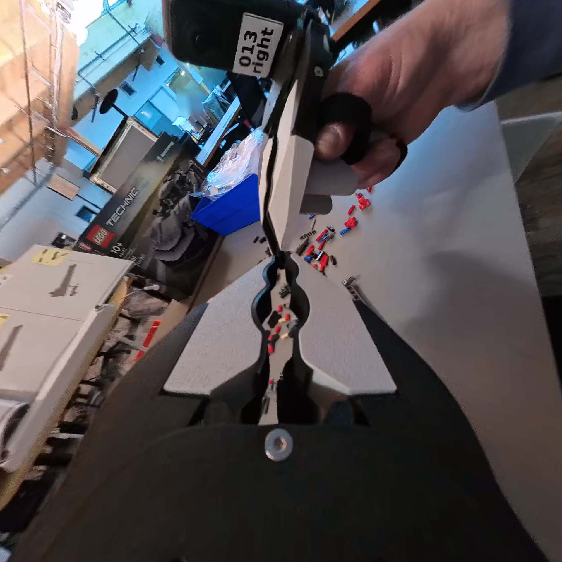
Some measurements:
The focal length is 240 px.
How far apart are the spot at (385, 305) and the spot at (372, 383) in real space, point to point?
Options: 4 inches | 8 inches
8 inches

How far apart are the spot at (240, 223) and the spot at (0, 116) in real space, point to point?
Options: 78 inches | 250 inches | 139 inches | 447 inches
250 inches

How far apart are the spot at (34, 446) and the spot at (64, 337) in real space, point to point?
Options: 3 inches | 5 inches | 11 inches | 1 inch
5 inches

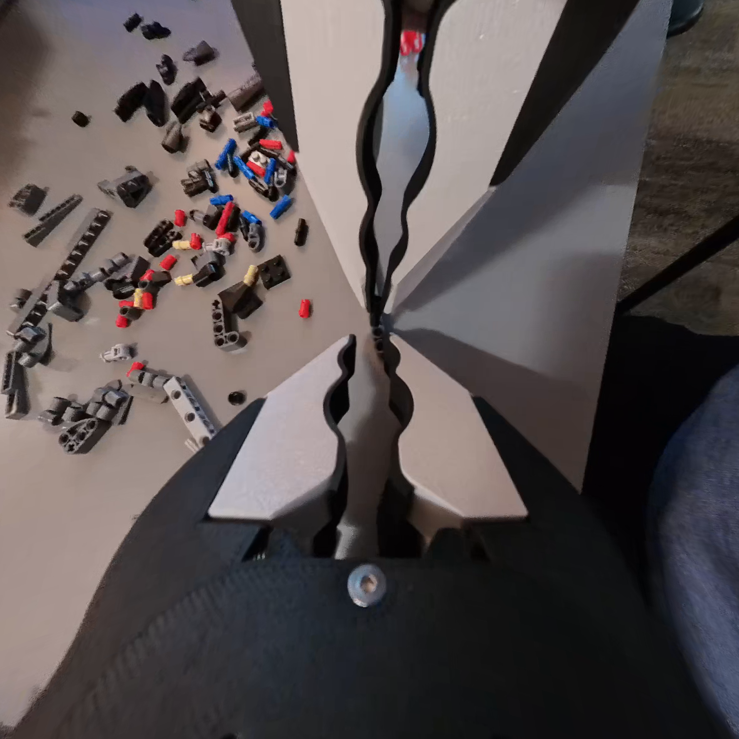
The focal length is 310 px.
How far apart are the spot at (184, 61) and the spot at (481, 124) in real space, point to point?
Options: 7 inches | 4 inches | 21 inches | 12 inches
12 inches

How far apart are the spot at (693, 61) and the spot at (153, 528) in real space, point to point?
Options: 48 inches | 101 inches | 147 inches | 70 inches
70 inches

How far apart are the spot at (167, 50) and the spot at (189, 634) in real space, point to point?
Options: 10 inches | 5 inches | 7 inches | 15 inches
15 inches

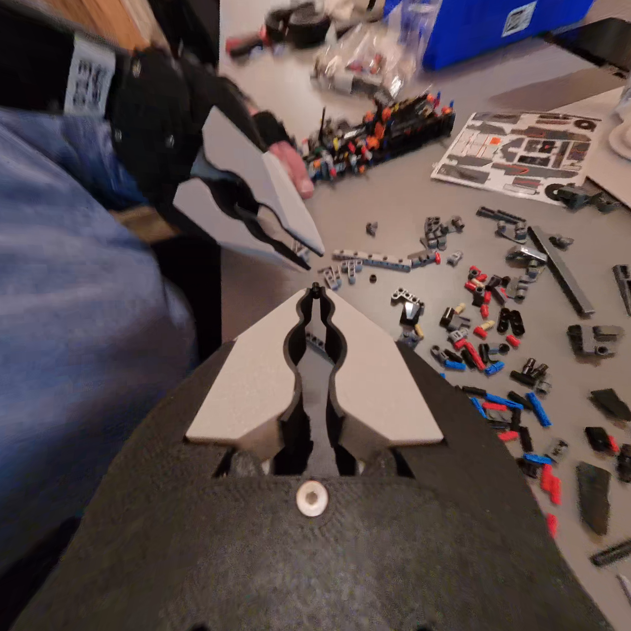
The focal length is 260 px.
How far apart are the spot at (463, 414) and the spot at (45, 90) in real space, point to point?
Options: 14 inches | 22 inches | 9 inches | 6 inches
9 inches

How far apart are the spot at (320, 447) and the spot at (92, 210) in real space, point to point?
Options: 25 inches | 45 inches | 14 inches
14 inches

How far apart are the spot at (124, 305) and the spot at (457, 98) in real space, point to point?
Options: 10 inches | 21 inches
21 inches

